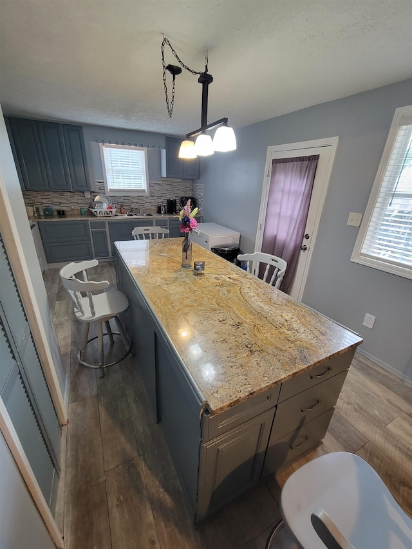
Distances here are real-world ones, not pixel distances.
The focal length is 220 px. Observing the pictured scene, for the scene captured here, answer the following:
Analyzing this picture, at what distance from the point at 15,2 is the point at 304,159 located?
251 centimetres

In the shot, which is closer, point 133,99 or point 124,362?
point 124,362

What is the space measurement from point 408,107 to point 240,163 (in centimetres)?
214

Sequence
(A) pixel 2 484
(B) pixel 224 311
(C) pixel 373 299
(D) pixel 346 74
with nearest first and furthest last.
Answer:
(A) pixel 2 484, (B) pixel 224 311, (D) pixel 346 74, (C) pixel 373 299

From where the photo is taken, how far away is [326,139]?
2.27 metres

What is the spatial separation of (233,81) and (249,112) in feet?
2.97

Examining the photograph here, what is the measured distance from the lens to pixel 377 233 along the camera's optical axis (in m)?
2.02

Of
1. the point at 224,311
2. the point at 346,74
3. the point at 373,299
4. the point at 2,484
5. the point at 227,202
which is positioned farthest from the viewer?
the point at 227,202

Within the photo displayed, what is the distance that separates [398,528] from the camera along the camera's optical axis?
0.70m

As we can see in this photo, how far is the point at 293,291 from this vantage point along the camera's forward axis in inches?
114

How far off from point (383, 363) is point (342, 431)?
3.18 ft

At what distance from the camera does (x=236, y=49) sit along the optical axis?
58.0 inches

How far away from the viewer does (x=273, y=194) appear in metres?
2.98

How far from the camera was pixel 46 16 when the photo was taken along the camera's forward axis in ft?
4.01

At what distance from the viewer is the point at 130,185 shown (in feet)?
14.9

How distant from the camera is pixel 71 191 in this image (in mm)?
4043

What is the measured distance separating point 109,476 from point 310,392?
1196 millimetres

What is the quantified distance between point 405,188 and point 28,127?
4886 mm

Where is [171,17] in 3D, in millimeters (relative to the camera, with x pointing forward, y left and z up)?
(1195, 188, 1407)

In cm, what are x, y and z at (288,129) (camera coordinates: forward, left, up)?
(267, -100, 177)

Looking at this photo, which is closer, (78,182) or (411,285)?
(411,285)

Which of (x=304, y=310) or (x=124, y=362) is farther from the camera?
(x=124, y=362)

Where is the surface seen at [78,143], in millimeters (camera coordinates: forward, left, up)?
(3729, 2178, 2238)
